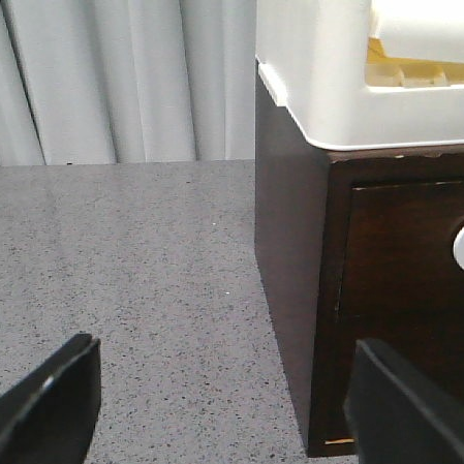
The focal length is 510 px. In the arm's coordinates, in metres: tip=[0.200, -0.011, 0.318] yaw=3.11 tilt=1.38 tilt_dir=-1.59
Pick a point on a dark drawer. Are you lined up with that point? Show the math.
Dark drawer: pixel (434, 269)
Spot straight below the gripper: below the picture
Error right in the picture ~ 0.106 m
Error up in the picture ~ 0.133 m
Picture right, in the arm's axes = (cos(yaw), sin(yaw)) = (cos(3.11), sin(3.11)) = (-1.000, 0.032)
Picture up, in the arm's axes = (-sin(yaw), cos(yaw)) = (-0.032, -1.000)
Move = error right * picture right + error up * picture up = 0.106 * (-1.000, 0.032) + 0.133 * (-0.032, -1.000) = (-0.110, -0.130) m
New position = tip + move = (0.200, -0.011) + (-0.110, -0.130) = (0.090, -0.141) m
Length of the move = sqrt((-0.110)**2 + (-0.130)**2) = 0.170 m
Lined up (within 0.02 m)? 0.170 >= 0.02, so no
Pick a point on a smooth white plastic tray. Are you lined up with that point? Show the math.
Smooth white plastic tray: pixel (341, 93)
Spot straight below the gripper: below the picture
Error right in the picture ~ 0.052 m
Error up in the picture ~ 0.146 m
Picture right, in the arm's axes = (cos(yaw), sin(yaw)) = (cos(3.11), sin(3.11)) = (-1.000, 0.032)
Picture up, in the arm's axes = (-sin(yaw), cos(yaw)) = (-0.032, -1.000)
Move = error right * picture right + error up * picture up = 0.052 * (-1.000, 0.032) + 0.146 * (-0.032, -1.000) = (-0.057, -0.144) m
New position = tip + move = (0.200, -0.011) + (-0.057, -0.144) = (0.143, -0.155) m
Length of the move = sqrt((-0.057)**2 + (-0.144)**2) = 0.155 m
Lined up (within 0.02 m)? 0.155 >= 0.02, so no
